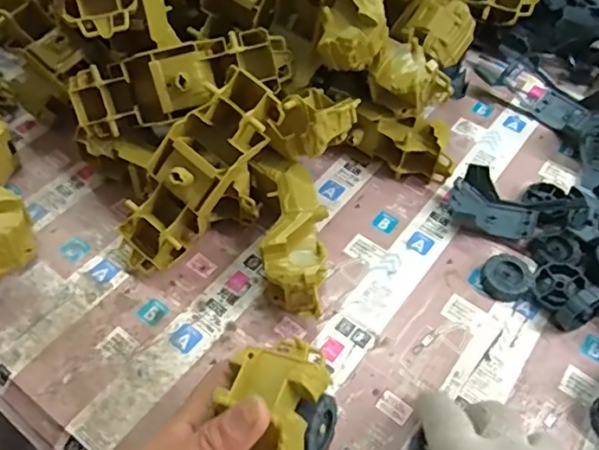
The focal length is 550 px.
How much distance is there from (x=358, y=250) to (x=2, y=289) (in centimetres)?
29.5

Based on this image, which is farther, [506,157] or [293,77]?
[506,157]

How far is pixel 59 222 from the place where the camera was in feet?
1.591

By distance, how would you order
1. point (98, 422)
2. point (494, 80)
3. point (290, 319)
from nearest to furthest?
point (98, 422)
point (290, 319)
point (494, 80)

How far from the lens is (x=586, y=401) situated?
1.326ft

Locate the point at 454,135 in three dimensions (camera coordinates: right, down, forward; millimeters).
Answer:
(158, -91, 555)

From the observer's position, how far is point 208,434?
10.83 inches

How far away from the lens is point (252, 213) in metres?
0.457

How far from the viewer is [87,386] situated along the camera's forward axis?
1.310ft

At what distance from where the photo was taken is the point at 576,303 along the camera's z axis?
0.409 meters

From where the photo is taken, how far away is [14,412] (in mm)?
396

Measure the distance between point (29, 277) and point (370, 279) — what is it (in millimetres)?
284

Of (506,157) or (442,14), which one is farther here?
(506,157)

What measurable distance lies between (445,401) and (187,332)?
0.198 m

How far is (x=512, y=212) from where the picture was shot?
0.485 m

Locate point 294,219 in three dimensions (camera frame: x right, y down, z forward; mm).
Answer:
(-4, -4, 421)

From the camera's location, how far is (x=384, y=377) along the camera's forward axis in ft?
1.335

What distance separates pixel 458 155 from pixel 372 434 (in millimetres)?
285

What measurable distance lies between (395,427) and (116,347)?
0.706ft

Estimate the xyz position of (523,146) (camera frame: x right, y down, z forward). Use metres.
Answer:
(0.225, -0.079, 0.548)

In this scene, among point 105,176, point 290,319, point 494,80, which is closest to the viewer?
point 290,319

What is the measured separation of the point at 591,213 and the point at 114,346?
1.291 feet

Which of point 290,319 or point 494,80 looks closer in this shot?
point 290,319
